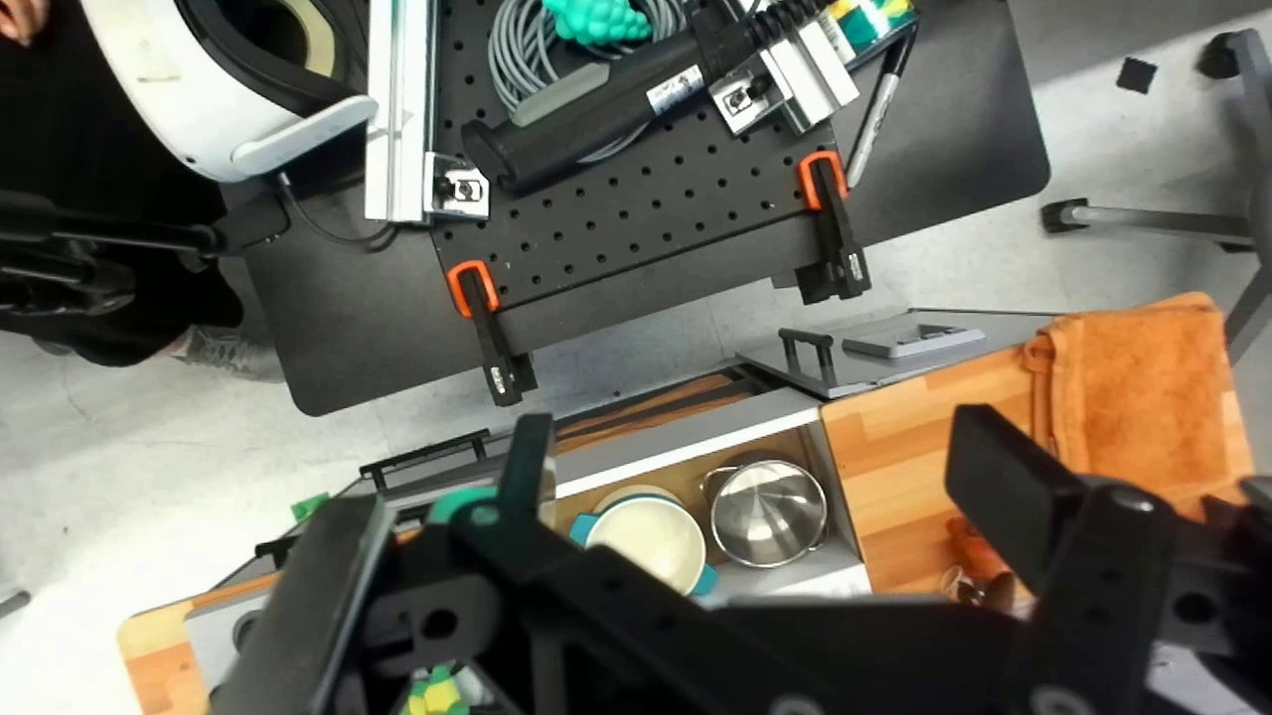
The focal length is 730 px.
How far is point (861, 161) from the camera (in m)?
0.556
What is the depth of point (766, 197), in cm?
55.6
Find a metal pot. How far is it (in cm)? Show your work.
Position in the image: (766, 498)
Edge pixels: (710, 521), (824, 496)
Apparent span = sqrt((824 - 710)^2 + (521 - 496)^2) = 117 px
Real span ≈ 12.4 cm
Distance = focal length * real span / apparent span = 730 * 12.4 / 117 = 77.4 cm
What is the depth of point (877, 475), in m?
0.719
